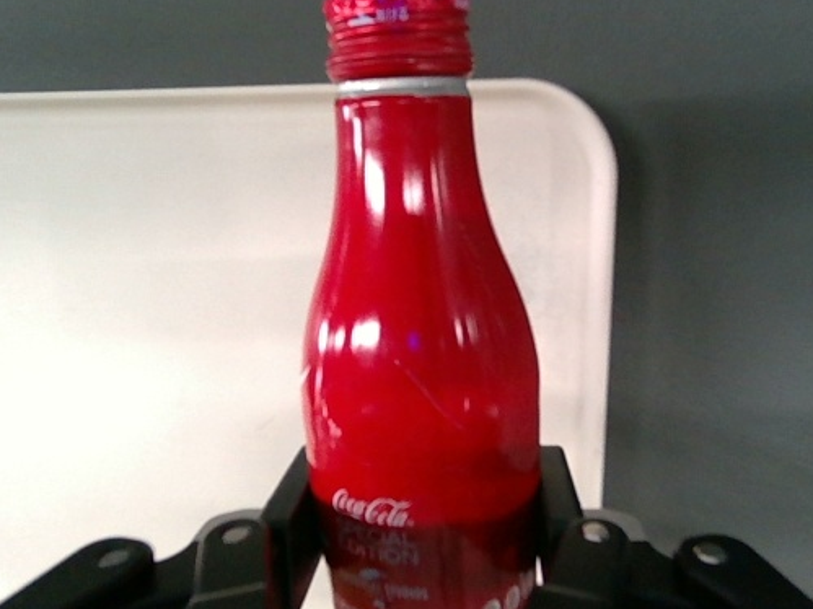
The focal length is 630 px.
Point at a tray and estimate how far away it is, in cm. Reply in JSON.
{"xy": [132, 236], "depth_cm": 27.1}
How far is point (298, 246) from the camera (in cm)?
25.2
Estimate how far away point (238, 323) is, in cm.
26.2
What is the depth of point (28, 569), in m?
0.311
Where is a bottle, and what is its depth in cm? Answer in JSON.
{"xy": [421, 370], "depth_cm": 10.9}
